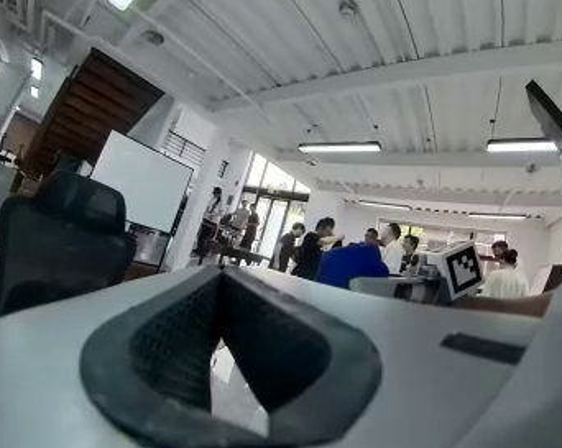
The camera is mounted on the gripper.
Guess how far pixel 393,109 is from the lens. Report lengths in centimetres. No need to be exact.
268 centimetres from the camera.
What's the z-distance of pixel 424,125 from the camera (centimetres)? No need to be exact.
Maybe 286 centimetres.
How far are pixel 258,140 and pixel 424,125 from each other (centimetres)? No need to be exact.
Somewhere around 263 centimetres.
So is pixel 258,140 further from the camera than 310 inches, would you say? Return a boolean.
false
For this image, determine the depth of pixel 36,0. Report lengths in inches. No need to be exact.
It's about 47 inches away.
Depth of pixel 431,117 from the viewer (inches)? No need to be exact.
Roughly 104 inches from the viewpoint.
